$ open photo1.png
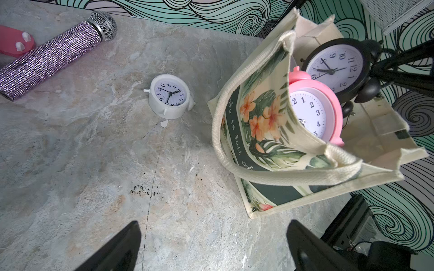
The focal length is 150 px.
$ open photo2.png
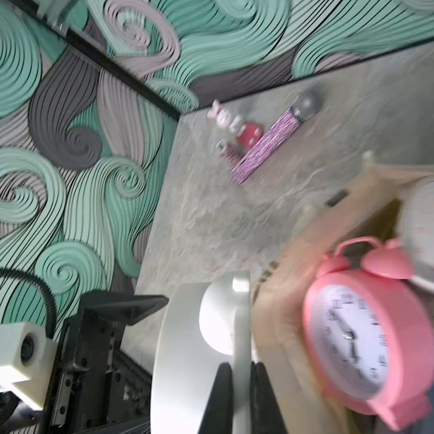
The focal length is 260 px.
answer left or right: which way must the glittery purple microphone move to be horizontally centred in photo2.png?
left
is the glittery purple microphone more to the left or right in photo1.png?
left
